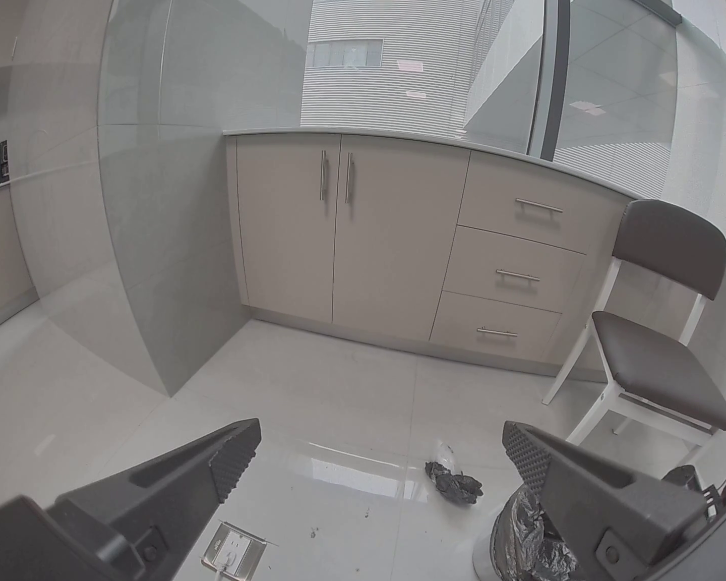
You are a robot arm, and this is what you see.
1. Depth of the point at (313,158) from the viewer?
74.9 cm
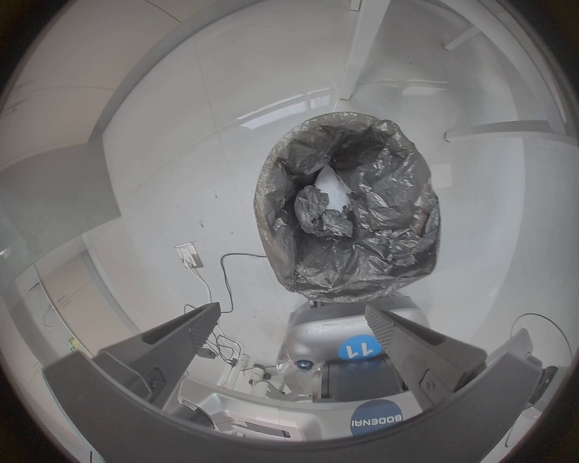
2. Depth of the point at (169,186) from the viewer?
48.8 cm
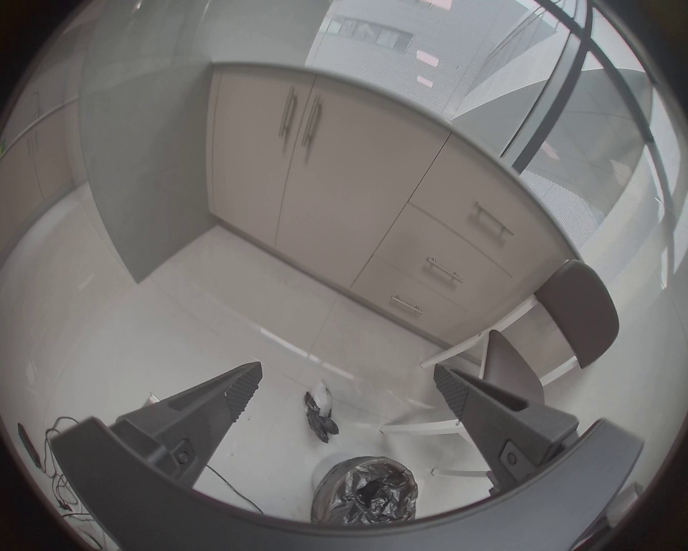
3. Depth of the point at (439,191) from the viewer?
43.9 cm
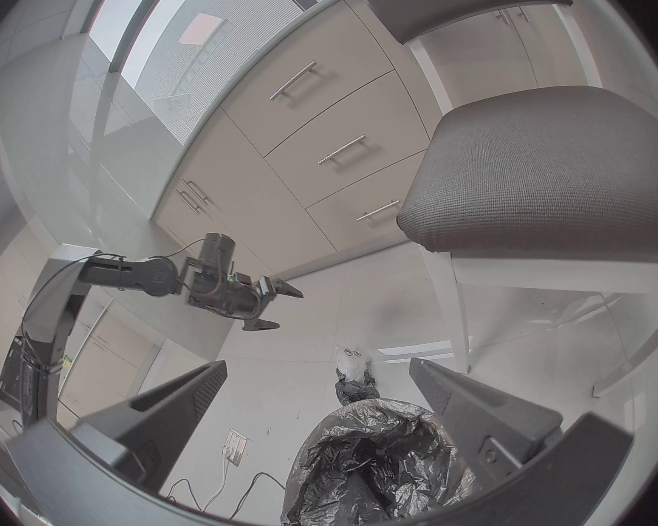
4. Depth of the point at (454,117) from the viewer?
24.2 cm
